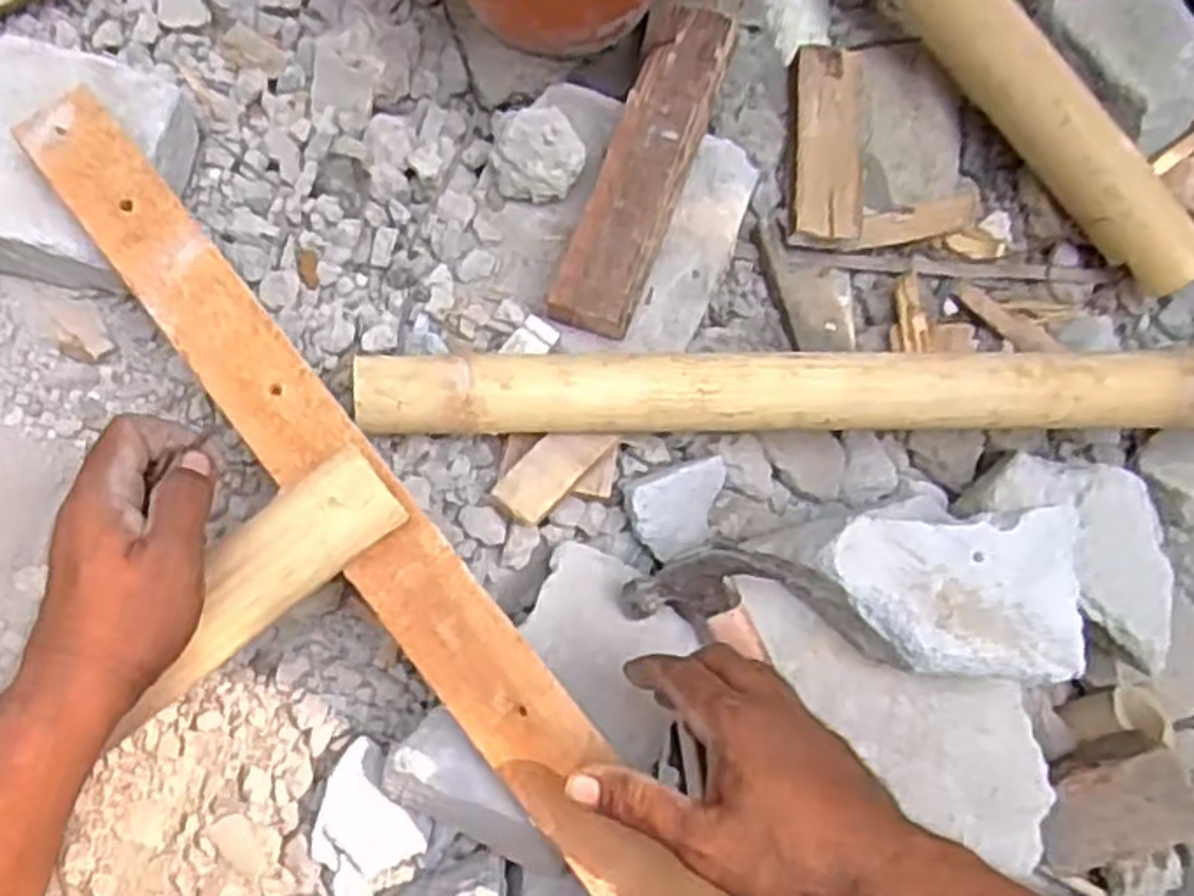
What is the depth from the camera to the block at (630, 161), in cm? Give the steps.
Edges: (712, 0), (580, 330)
Actual span across the view ≈ 26.6 cm
Span in the image = √((712 - 580)² + (330 - 0)²) = 355 px
Focal length ≈ 980 px
Depth = focal length · actual span / span in the image = 980 · 26.6 / 355 = 73.4 cm
